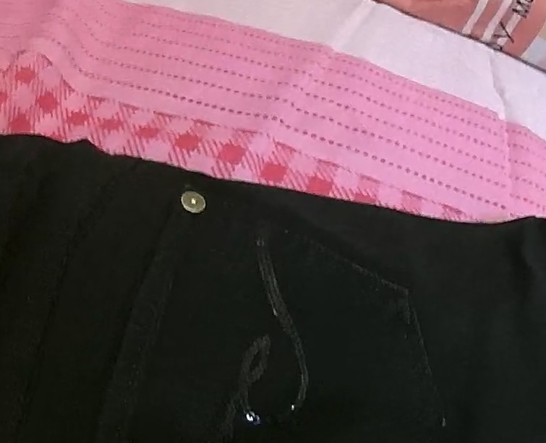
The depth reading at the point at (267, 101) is 27.8 centimetres.
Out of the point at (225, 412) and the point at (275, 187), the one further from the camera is the point at (275, 187).
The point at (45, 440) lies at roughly 11.8 centimetres from the camera.
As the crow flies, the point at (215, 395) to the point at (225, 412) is 0.7 centimetres.
